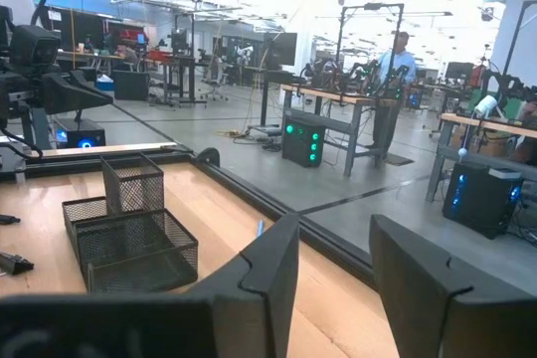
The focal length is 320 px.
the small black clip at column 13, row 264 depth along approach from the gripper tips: 20.7 cm.
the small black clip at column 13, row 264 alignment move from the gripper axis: Left: 34.3 cm, down: 16.1 cm.
